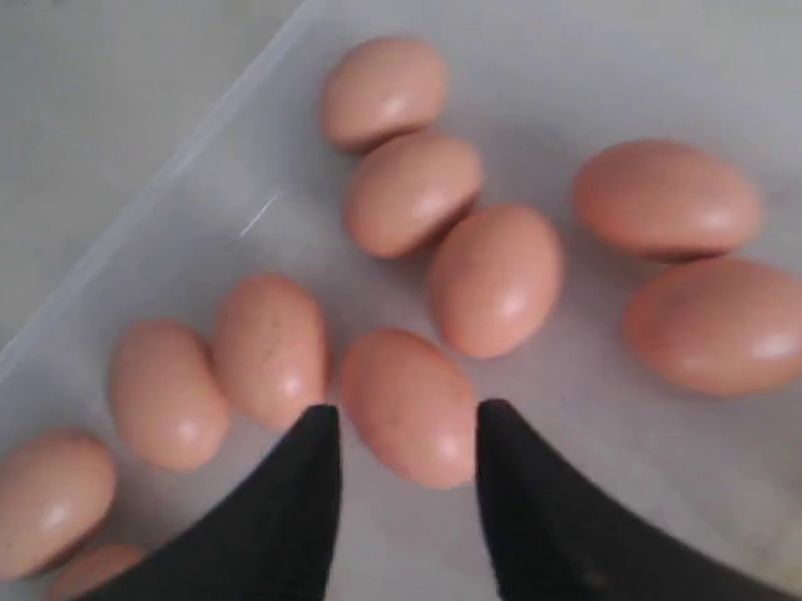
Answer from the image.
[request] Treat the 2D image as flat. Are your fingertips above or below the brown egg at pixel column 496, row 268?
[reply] Below
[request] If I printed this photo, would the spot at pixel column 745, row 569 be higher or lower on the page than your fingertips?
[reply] Lower
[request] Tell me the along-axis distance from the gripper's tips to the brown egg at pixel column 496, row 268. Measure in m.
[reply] About 0.086 m
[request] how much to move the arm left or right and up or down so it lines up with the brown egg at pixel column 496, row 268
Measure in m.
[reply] 0.031 m to the right and 0.007 m up
